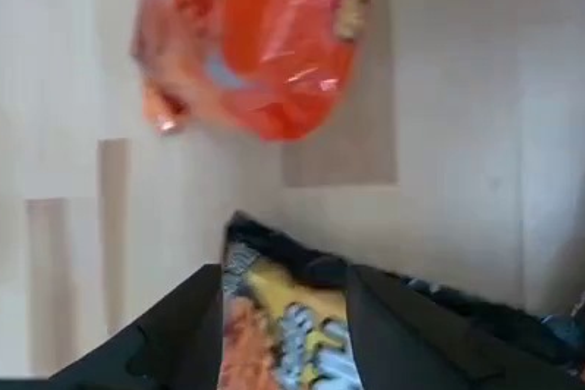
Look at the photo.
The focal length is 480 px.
wrist camera vertical offset from the gripper's centerline to the dark packet at pixel (279, 377)
Use inches. Reply in plain English. In the gripper frame, the vertical correction needed to align with the dark packet at pixel (279, 377) is 2.2 inches down.
Along the direction of approach, how far does the dark packet at pixel (279, 377) lie ahead of the tips? Use inches. Reply in plain English. Ignoring sideways offset, the dark packet at pixel (279, 377) is ahead of the fingertips along the gripper's pointing direction by 1.4 inches.
